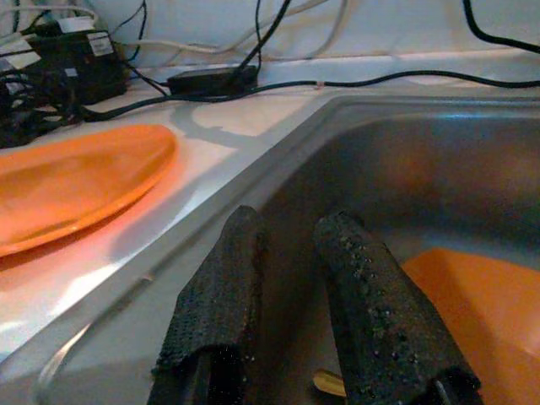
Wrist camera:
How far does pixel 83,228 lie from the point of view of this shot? ~22.0 cm
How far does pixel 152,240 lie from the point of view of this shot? ~19.8 cm
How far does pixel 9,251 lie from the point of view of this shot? ~19.4 cm
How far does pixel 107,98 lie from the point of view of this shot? ~57.6 cm
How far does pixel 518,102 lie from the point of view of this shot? ~31.6 cm
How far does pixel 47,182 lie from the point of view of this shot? ~27.8 cm
